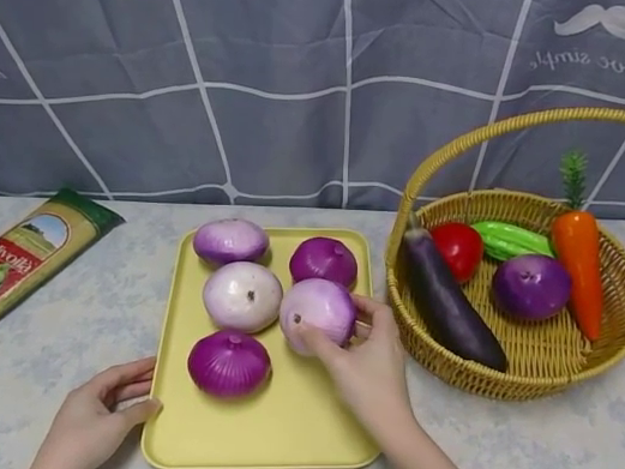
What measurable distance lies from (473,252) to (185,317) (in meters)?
0.314

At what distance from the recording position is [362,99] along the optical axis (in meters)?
0.595

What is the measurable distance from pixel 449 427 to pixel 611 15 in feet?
1.437

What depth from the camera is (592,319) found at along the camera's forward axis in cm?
56.9

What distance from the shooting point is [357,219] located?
698 mm

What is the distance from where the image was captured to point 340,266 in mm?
577

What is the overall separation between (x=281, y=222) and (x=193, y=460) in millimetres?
319

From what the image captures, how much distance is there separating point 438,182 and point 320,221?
15.1 centimetres

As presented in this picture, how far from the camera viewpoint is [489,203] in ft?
2.066

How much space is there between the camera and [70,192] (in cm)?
69.7

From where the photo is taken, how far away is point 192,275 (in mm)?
626

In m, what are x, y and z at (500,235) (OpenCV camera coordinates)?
(0.207, 0.002, 0.613)

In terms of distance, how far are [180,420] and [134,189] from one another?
12.55 inches

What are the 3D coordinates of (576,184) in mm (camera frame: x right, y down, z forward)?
(273, -57, 578)

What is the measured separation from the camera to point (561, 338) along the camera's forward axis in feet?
1.885

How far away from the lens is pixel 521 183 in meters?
0.675

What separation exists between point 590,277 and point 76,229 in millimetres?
563

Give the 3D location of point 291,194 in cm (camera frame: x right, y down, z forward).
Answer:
(-2.6, -5.5, 72.0)
